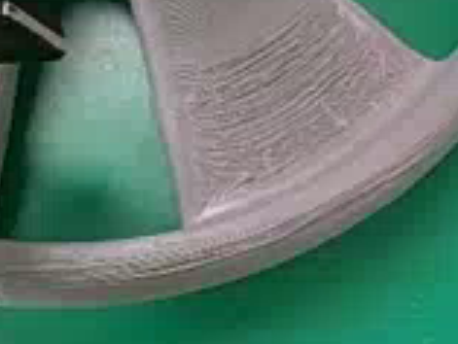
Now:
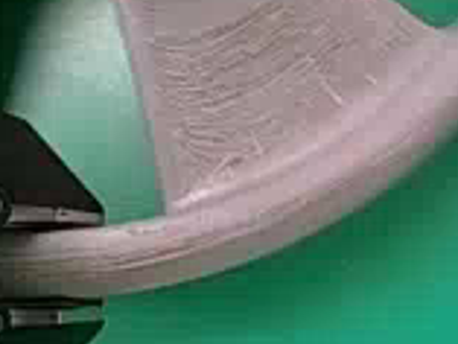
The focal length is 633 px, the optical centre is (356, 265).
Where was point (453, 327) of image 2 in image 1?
out of view
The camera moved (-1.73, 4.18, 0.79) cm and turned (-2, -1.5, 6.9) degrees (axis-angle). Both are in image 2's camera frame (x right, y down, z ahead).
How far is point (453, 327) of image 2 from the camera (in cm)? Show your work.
In image 1: out of view, so can't triangulate
Estimated depth ≈ 20.5 cm
